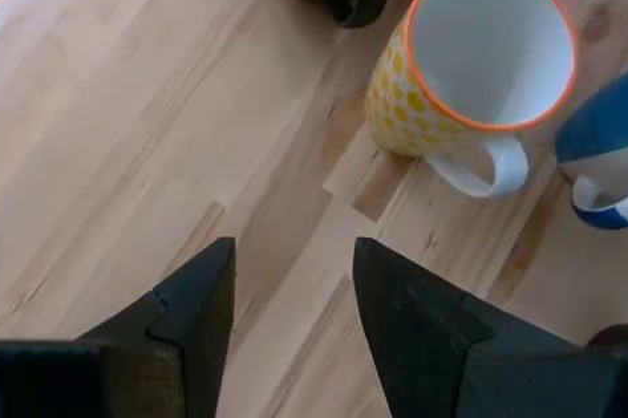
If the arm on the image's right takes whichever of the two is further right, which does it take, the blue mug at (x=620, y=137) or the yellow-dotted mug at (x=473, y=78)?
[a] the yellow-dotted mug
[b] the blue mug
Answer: [b] the blue mug
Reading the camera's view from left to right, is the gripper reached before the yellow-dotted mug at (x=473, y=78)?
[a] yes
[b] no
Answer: [a] yes
